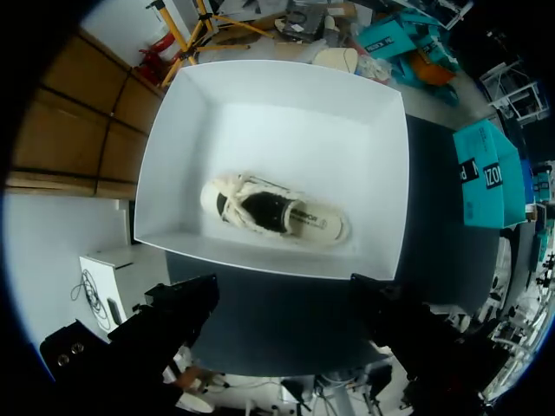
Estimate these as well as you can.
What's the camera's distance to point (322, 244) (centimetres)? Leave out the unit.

31.2

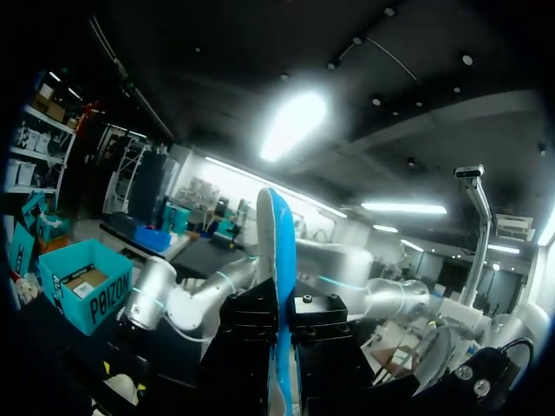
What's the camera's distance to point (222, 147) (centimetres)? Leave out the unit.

576.4

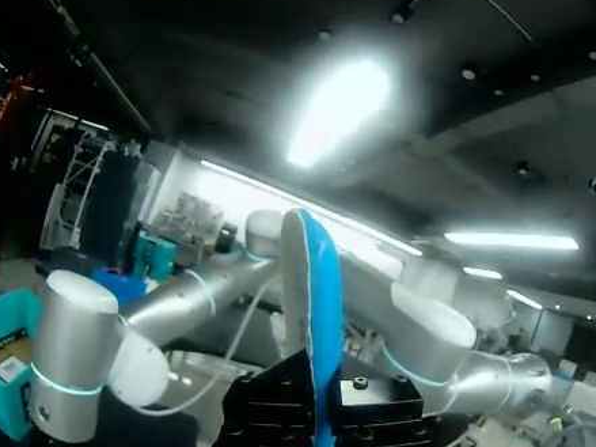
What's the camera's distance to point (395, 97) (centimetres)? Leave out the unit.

277.9

